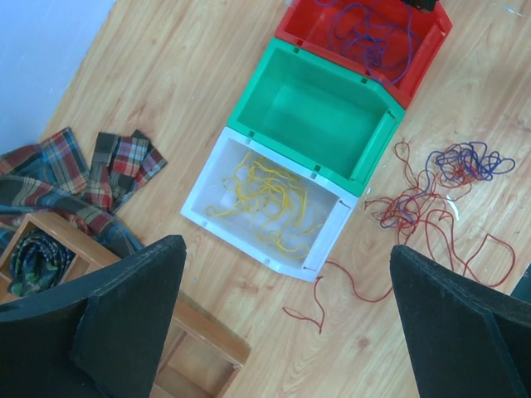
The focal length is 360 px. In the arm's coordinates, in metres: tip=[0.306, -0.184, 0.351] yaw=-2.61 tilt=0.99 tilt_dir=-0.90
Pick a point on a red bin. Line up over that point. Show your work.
Red bin: pixel (319, 22)
Where the gripper would land: (342, 242)
Error right in the picture ≈ -0.030 m
Error up in the picture ≈ 0.303 m
Picture right, in the arm's axes = (cos(yaw), sin(yaw)) = (cos(-2.61), sin(-2.61)) = (-0.862, -0.507)
Picture up, in the arm's axes = (-sin(yaw), cos(yaw)) = (0.507, -0.862)
Move = error right × picture right + error up × picture up = -0.030 × (-0.862, -0.507) + 0.303 × (0.507, -0.862) = (0.179, -0.246) m
Target = tip + move = (0.306, -0.184) + (0.179, -0.246) = (0.485, -0.430) m
Distance to move = √(0.179² + (-0.246)²) = 0.304 m
Lined up already (within 0.02 m)? 0.304 ≥ 0.02, so no
